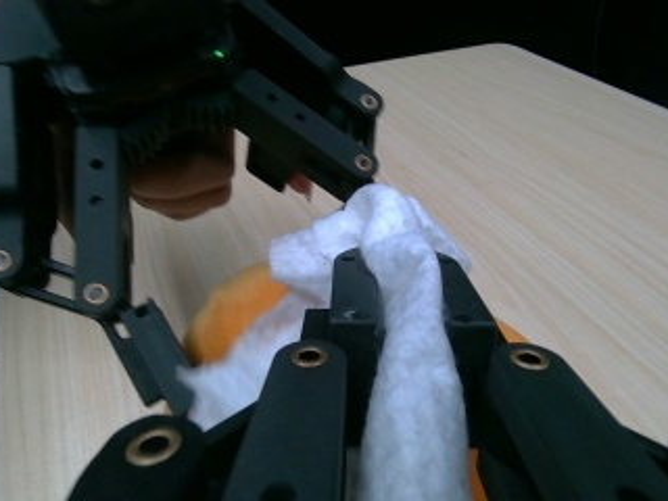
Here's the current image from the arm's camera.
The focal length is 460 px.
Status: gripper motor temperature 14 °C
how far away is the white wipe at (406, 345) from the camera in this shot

7.5 cm

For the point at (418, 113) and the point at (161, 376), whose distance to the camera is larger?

the point at (418, 113)

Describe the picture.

A black gripper holds a fuzzy white cloth over a light wooden table, with an orange object behind it and a second black gripper with a hand at the left.

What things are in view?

Two black grippers, a white cloth, something orange, part of a hand and a light wooden table.

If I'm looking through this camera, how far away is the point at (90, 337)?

23.9 cm

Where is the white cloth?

Between the near gripper's jaws

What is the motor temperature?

The gripper motor temperature is 14 °C.

